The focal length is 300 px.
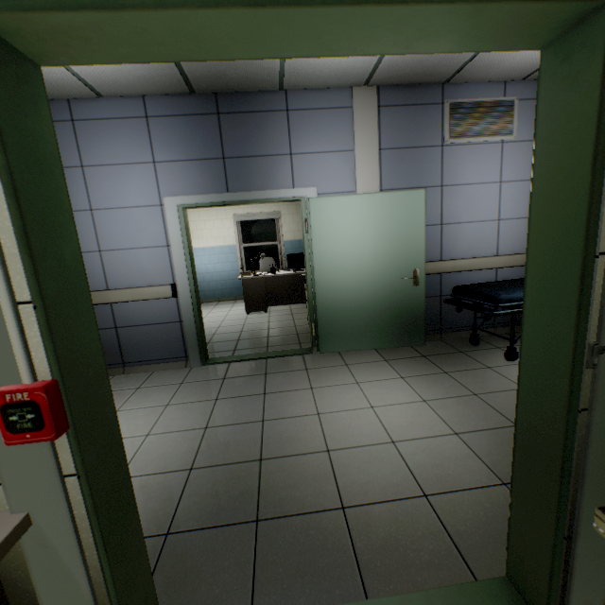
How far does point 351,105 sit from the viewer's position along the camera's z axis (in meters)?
3.67

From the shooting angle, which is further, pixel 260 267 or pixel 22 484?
pixel 260 267

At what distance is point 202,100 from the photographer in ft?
11.5

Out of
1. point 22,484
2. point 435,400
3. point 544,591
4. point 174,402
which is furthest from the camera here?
point 174,402

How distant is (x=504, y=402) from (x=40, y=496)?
316 cm

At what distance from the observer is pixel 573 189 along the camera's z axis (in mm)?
879

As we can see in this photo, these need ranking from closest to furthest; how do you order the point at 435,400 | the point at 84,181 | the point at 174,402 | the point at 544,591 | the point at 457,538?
the point at 544,591, the point at 457,538, the point at 435,400, the point at 174,402, the point at 84,181

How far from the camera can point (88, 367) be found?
2.97ft

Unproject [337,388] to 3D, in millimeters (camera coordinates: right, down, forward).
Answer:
(365, 904, 3197)

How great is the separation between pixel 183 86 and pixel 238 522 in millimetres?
4038

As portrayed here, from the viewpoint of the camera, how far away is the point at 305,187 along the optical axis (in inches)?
150

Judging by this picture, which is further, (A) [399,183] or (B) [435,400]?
(A) [399,183]

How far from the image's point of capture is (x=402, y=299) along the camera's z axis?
3984 millimetres

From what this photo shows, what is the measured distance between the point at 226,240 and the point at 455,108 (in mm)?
6381

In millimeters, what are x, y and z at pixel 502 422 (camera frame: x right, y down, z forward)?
(1605, 960, 2428)

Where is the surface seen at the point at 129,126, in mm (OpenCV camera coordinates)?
(-2004, -2036, 3494)

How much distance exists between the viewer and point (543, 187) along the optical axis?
98cm

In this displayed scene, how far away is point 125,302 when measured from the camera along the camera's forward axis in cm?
386

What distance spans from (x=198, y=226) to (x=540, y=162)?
8.54 m

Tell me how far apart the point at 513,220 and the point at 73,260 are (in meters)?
4.92

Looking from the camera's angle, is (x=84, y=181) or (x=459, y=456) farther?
(x=84, y=181)

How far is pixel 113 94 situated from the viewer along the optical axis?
3.33 m

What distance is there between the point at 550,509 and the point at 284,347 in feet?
12.1
